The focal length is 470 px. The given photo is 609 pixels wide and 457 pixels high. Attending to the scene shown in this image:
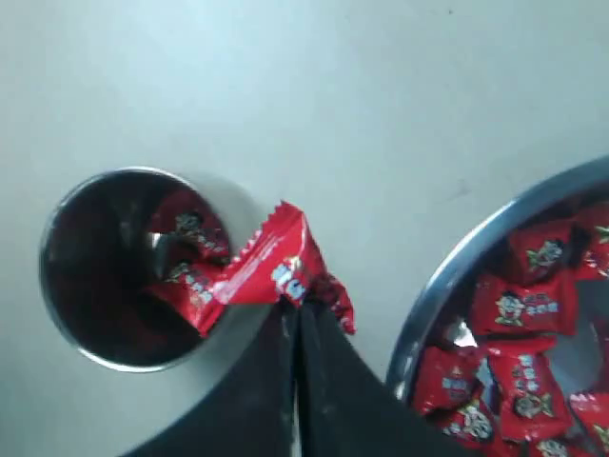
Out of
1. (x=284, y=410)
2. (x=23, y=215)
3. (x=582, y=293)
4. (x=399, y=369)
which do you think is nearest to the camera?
(x=284, y=410)

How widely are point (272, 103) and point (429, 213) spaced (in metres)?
0.092

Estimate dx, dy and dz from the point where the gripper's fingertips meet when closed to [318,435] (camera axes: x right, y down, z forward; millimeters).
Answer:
(3, 0, -54)

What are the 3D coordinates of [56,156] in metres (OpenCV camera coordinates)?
(-0.128, -0.027, 0.246)

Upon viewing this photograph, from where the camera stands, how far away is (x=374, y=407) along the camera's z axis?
0.072 m

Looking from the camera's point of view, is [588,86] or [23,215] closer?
[588,86]

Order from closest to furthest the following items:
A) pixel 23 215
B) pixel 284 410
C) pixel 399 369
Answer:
pixel 284 410, pixel 399 369, pixel 23 215

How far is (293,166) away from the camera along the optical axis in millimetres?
226

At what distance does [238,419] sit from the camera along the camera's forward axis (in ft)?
0.221

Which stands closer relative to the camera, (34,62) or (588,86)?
(588,86)

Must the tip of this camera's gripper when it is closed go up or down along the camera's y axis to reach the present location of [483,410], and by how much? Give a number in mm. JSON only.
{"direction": "down", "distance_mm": 50}

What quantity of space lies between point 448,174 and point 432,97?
36 millimetres

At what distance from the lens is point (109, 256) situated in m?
0.190

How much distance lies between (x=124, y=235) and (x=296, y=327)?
0.408 ft

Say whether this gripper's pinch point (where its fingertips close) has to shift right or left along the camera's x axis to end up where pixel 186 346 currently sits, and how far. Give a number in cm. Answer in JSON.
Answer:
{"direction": "left", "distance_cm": 4.0}

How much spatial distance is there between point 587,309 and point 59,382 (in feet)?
0.824

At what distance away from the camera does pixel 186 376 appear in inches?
9.01

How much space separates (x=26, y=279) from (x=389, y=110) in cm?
20.3

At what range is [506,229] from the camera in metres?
0.173

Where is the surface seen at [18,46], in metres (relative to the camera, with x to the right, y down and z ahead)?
(-0.152, -0.087, 0.253)

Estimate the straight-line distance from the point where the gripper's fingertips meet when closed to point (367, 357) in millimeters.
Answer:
107

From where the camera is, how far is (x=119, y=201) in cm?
18.3

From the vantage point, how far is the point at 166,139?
0.777ft

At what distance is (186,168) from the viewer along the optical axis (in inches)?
9.24

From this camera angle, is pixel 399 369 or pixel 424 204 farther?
pixel 424 204

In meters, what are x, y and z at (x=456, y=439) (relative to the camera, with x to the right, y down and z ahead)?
(0.060, 0.091, 0.187)

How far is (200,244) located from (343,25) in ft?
0.404
